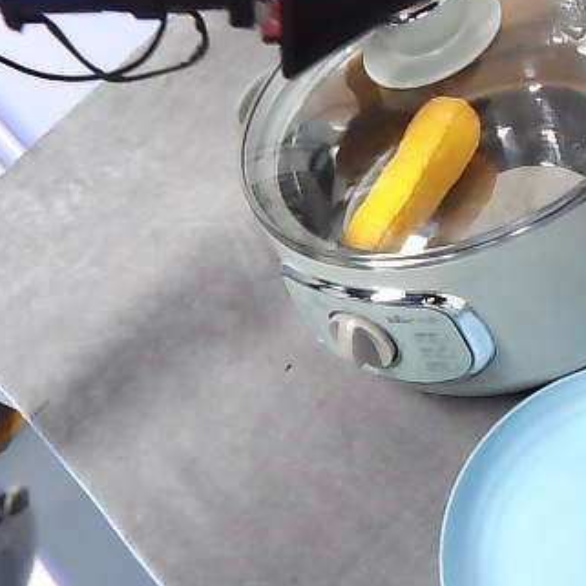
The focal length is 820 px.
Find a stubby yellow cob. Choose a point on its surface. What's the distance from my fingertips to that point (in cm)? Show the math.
Where the fingertips would meet: pixel (326, 510), depth ≈ 13.4 cm
Stubby yellow cob: pixel (440, 143), depth ≈ 48.4 cm
Ahead = object depth - fingertip depth = 48.4 - 13.4 = 35.0 cm
Right of the fingertips ≈ 6.7 cm
Down from the fingertips ≈ -14.8 cm
Straight-line distance = sqrt(ahead^2 + right^2 + down^2) = sqrt(35.0^2 + 6.7^2 + (-14.8)^2) = 38.6 cm
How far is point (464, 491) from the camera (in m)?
0.426
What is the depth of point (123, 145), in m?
0.792
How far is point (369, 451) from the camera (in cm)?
48.5
